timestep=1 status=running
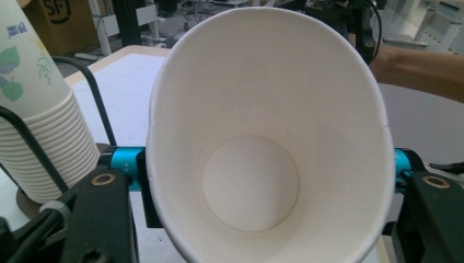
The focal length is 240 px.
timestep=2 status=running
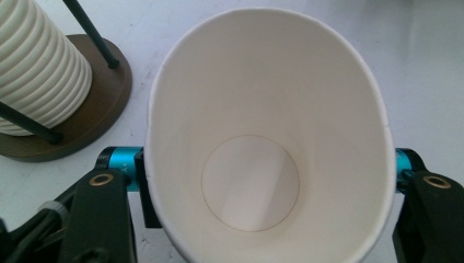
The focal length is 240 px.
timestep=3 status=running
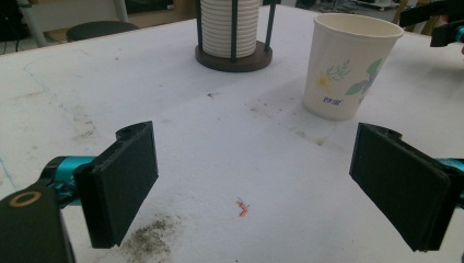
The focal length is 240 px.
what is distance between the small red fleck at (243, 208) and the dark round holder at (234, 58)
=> about 199 millimetres
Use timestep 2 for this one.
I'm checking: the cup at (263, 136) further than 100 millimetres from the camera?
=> yep
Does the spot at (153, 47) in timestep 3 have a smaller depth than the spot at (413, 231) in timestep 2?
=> nope
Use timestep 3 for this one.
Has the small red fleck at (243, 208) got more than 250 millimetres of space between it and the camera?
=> nope
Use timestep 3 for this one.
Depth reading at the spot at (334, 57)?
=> about 190 millimetres
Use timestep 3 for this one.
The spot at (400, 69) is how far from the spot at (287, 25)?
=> about 241 millimetres
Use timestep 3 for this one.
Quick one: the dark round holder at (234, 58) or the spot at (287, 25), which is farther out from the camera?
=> the spot at (287, 25)
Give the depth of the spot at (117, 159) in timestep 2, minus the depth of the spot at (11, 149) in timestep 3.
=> -91 millimetres
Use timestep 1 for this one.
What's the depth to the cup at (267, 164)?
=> about 133 millimetres
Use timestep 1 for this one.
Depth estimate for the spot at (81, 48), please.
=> about 2465 millimetres
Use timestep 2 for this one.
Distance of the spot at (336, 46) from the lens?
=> about 78 millimetres
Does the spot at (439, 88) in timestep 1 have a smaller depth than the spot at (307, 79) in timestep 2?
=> nope
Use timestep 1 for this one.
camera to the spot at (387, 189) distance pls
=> about 70 millimetres
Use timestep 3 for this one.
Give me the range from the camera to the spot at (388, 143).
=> about 79 millimetres
